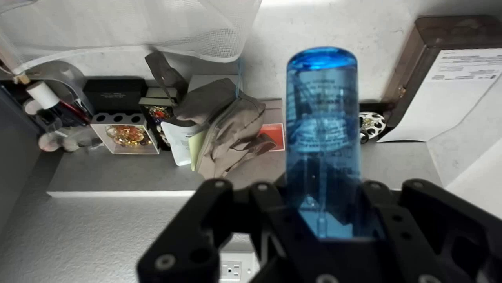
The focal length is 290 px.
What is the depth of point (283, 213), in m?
0.10
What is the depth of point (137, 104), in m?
0.55
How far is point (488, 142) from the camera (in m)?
0.48
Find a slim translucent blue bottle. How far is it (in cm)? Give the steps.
Location: (322, 106)
Edges: (286, 147), (359, 140)
Span in pixels = √((359 − 286)² + (147 − 140)²) = 73 px
Actual span ≈ 3.4 cm
Distance = focal length × actual span ÷ span in pixels = 290 × 3.4 ÷ 73 = 13.5 cm
